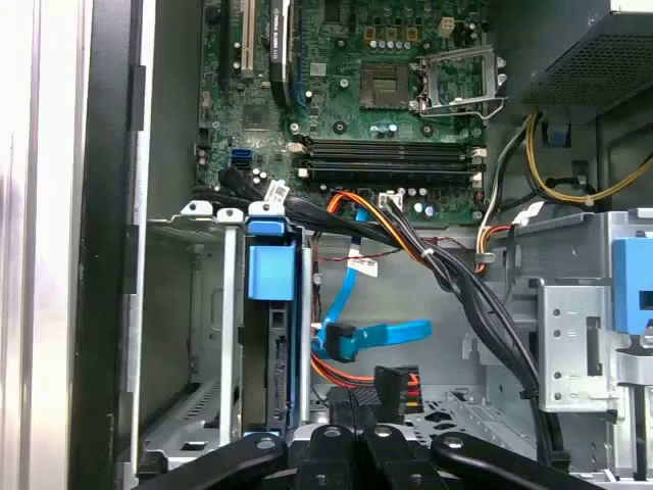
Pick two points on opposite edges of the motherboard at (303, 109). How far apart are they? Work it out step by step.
Actual size: about 23.5 cm
Endpoints: (200, 107), (482, 114)
Apparent size = sqrt((482 - 200)^2 + (114 - 107)^2) = 282 px
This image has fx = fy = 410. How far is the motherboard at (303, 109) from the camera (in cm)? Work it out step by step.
Distance from the camera = focal length * actual size / apparent size = 410 * 23.5 / 282 = 34.2 cm
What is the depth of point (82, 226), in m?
0.180
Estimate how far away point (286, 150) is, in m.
0.343
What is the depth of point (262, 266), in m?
0.196
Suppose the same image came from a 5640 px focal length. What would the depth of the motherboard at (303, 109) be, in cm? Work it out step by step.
Distance from the camera = focal length * actual size / apparent size = 5640 * 23.5 / 282 = 470.0 cm
